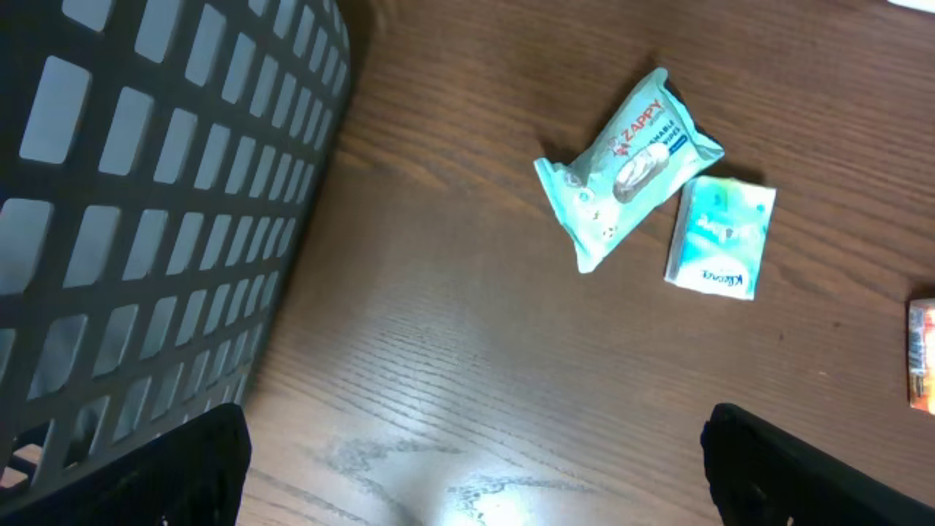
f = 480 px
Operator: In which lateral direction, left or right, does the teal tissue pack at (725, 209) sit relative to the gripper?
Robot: Right
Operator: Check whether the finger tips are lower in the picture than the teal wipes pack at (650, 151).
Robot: Yes
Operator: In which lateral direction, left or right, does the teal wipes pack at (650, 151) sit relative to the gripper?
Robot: Right
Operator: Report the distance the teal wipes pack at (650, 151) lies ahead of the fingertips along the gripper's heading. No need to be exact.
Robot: 23 cm
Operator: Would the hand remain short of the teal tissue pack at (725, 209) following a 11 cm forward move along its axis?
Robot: Yes
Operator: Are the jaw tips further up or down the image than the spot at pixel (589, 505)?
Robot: Up
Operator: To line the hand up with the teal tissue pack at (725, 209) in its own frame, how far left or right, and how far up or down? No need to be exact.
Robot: Right 16 cm / down 3 cm
